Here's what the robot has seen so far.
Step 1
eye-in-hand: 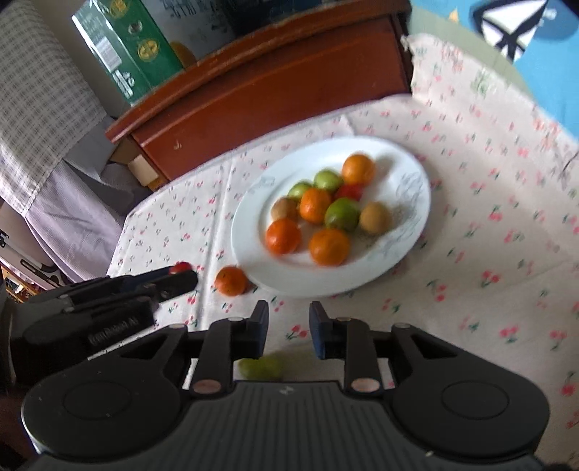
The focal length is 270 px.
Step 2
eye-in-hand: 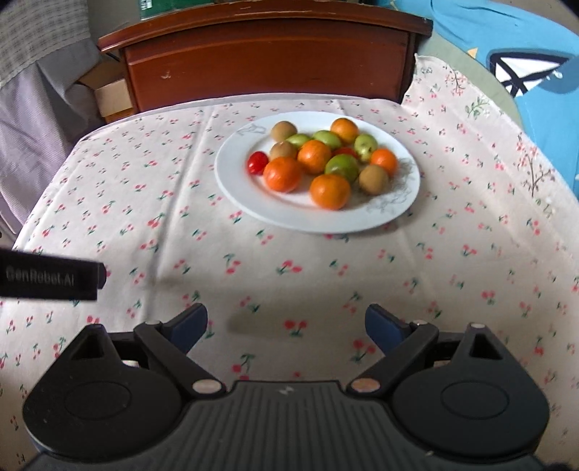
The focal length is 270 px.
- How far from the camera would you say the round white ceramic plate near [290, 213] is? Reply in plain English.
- Maybe 213mm.
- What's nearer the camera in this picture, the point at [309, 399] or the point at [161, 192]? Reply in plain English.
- The point at [309, 399], by the look of it.
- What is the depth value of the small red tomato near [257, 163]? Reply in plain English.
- Close to 246mm.
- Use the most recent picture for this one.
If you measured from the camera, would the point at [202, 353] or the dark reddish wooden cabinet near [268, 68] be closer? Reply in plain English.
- The point at [202, 353], it seems.
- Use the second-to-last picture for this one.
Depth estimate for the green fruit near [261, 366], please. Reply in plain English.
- 174mm or so.
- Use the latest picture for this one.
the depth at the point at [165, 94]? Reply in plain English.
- Looks like 344mm.
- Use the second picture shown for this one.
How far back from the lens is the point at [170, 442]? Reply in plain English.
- It's 37mm away.
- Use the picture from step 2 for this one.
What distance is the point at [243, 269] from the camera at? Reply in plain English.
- Maybe 192mm.
